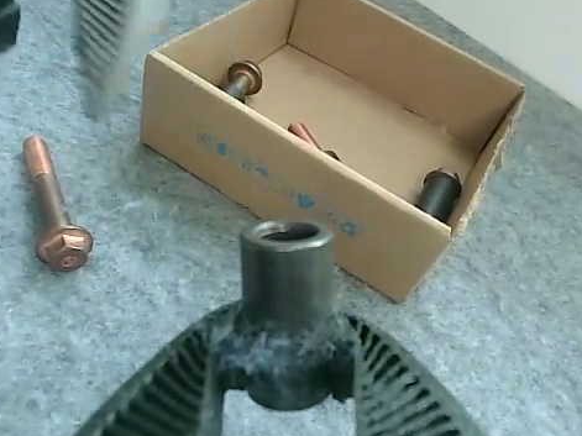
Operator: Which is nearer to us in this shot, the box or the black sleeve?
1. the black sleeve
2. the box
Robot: 1
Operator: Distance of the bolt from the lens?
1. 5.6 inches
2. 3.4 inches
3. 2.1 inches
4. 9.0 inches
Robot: 4
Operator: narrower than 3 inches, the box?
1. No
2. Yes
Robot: 1
